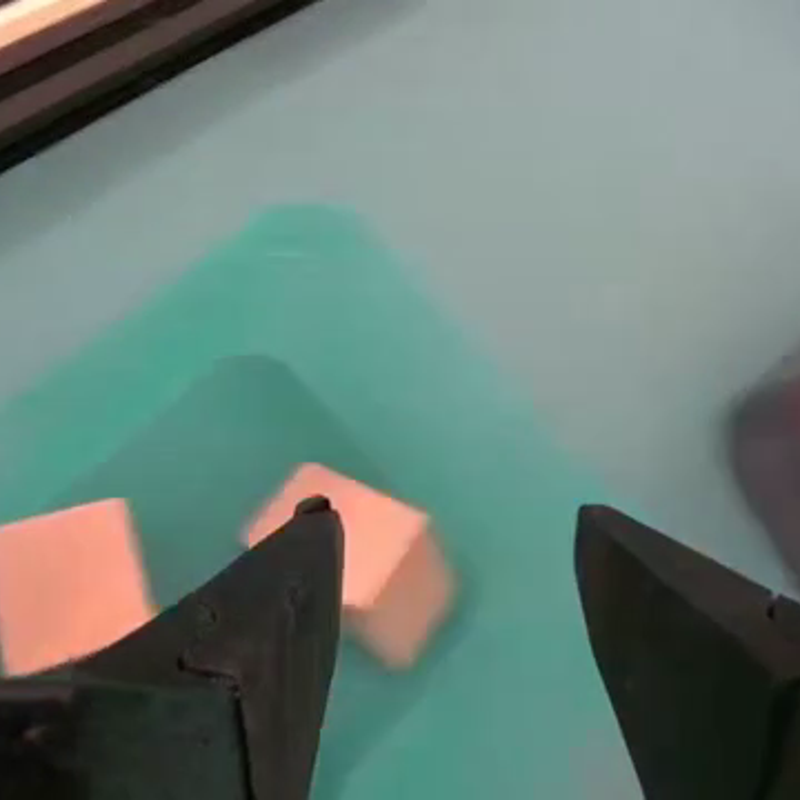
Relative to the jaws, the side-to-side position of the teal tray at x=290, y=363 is 4 centimeters to the left.
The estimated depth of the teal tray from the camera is 21 centimeters.
